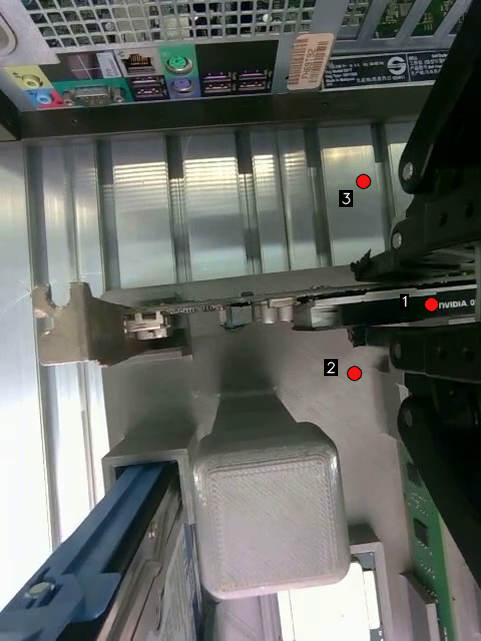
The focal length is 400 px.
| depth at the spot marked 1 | 137 mm |
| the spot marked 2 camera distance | 216 mm |
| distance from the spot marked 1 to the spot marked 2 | 86 mm |
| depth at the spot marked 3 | 226 mm |
